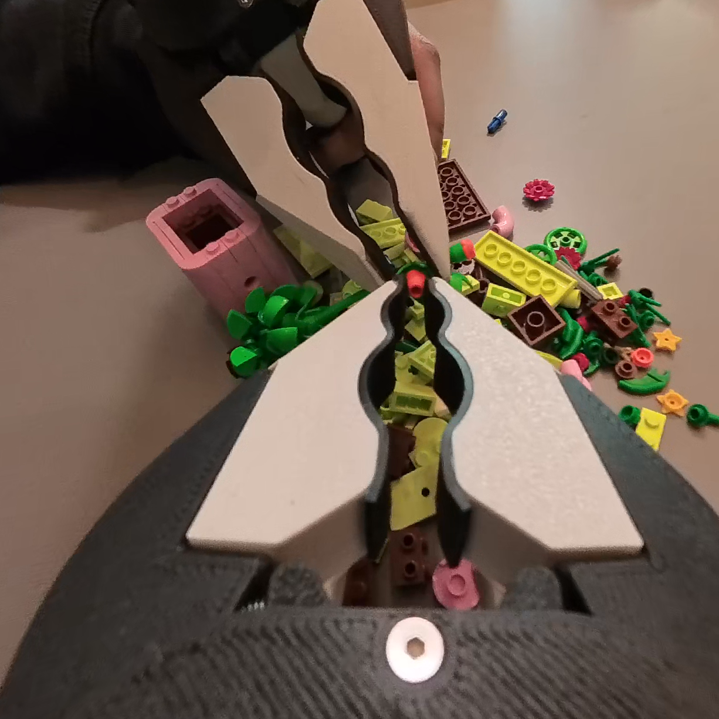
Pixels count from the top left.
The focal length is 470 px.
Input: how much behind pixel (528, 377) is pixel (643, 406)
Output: 7.4 cm
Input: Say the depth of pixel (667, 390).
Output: 16.5 cm
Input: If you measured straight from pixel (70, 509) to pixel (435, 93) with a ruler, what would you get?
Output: 21.6 cm
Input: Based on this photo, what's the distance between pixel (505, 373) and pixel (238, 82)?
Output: 13.9 cm
